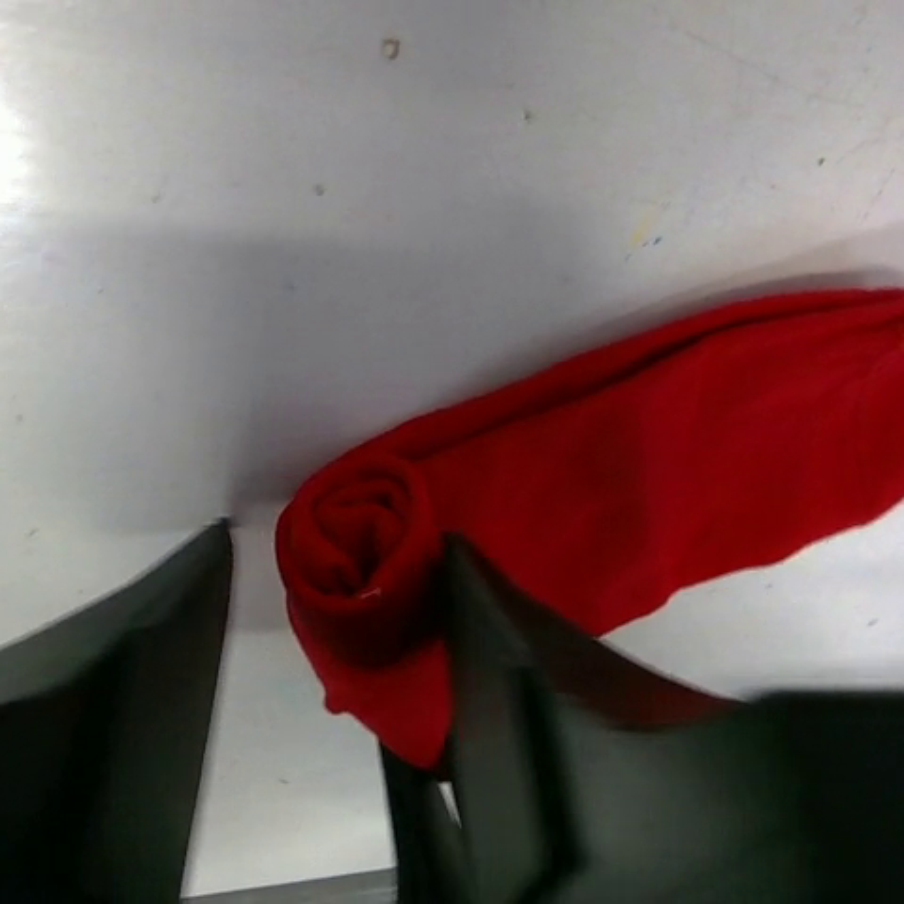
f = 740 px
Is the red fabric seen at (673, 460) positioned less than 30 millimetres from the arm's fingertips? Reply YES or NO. NO
